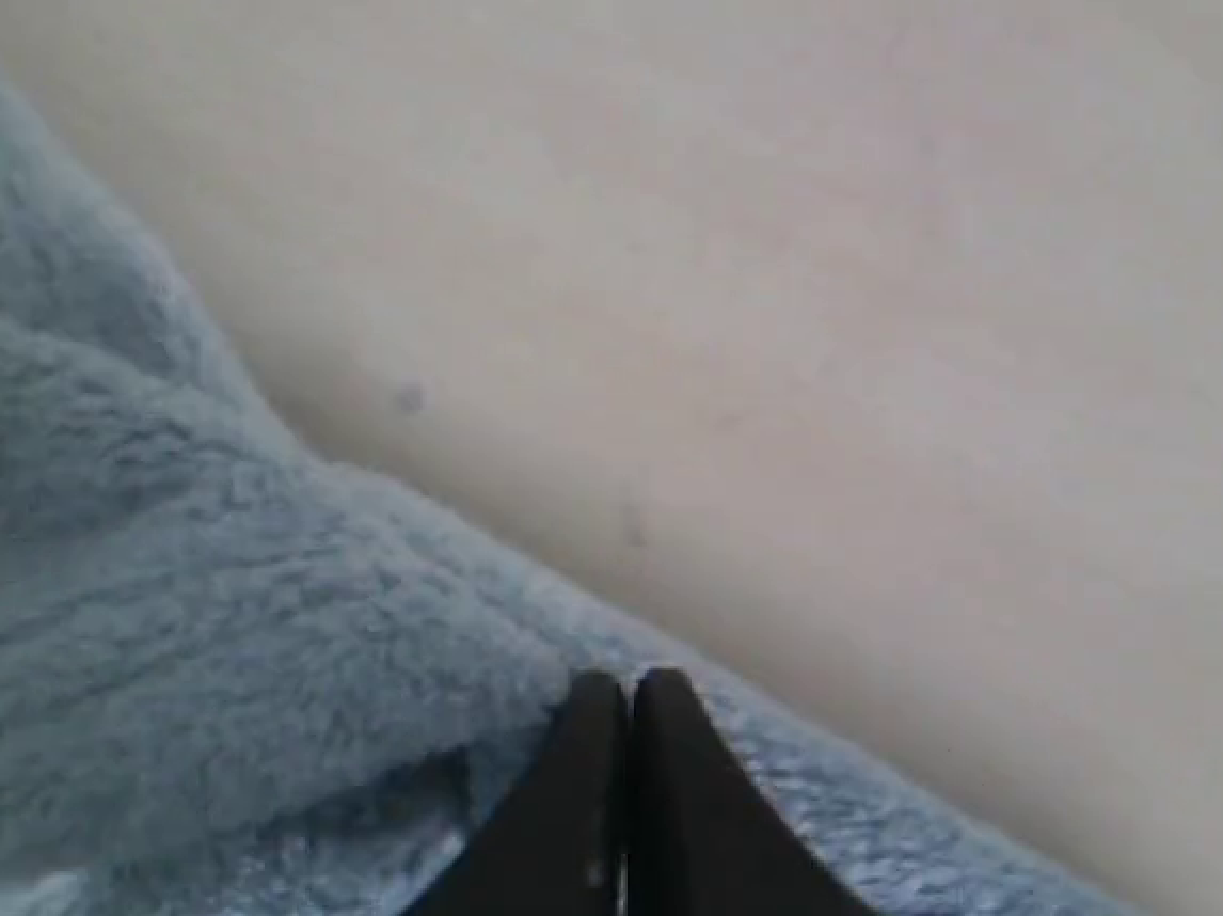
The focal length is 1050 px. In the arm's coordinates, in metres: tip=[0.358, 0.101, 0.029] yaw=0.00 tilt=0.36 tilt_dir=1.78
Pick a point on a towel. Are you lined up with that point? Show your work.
Towel: pixel (259, 682)
Going straight down, the gripper lands at: (647, 681)
Gap right in the picture ≈ -0.047 m
Gap up in the picture ≈ 0.005 m
Picture right, in the arm's axes = (cos(yaw), sin(yaw)) = (cos(0.00), sin(0.00)) = (1.000, 0.000)
Picture up, in the arm's axes = (-sin(yaw), cos(yaw)) = (0.000, 1.000)
Move = gap right * picture right + gap up * picture up = -0.047 * (1.000, 0.000) + 0.005 * (0.000, 1.000) = (-0.047, 0.005) m
Target = tip + move = (0.358, 0.101) + (-0.047, 0.005) = (0.311, 0.106) m
Length of the move = sqrt((-0.047)^2 + 0.005^2) = 0.047 m
Lined up (within 0.02 m)? 0.047 >= 0.02, so no
